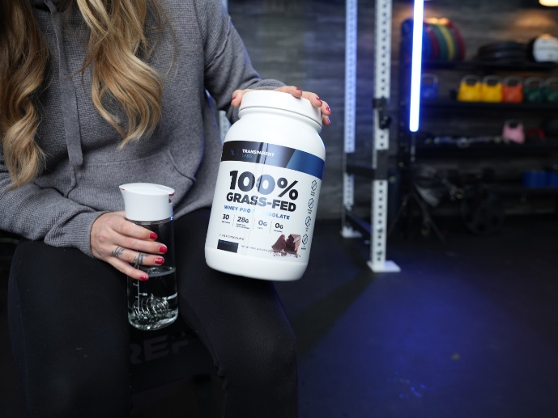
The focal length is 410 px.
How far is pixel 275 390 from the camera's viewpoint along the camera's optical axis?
56 centimetres

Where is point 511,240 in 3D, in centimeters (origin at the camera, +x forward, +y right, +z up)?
(290, 172, -23)

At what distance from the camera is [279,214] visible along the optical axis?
0.54 meters

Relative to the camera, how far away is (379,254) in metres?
2.24

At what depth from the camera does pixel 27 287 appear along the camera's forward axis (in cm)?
62

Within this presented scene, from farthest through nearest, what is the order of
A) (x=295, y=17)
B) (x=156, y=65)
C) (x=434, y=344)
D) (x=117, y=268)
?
(x=295, y=17) > (x=434, y=344) > (x=156, y=65) > (x=117, y=268)

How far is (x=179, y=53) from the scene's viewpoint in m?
0.74

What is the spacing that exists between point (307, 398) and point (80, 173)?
0.79m

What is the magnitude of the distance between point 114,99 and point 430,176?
2825 millimetres

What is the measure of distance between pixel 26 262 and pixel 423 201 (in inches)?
116

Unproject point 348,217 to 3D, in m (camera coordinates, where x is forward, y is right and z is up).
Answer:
(3.02, 0.52, -0.07)

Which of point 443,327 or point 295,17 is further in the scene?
point 295,17

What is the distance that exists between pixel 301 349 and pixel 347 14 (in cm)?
227

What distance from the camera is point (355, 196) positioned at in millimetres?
3772

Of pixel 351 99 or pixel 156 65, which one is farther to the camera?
pixel 351 99

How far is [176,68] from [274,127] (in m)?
0.29

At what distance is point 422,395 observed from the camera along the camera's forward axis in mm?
1082

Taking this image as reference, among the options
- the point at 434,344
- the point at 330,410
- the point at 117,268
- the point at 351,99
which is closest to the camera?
the point at 117,268

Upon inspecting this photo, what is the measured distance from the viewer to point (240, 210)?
1.80 feet

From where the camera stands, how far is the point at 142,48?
2.36 ft

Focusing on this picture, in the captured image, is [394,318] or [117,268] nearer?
[117,268]

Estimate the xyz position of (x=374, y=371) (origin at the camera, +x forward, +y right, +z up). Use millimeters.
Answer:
(1208, 288, -489)

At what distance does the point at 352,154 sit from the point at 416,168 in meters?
0.56
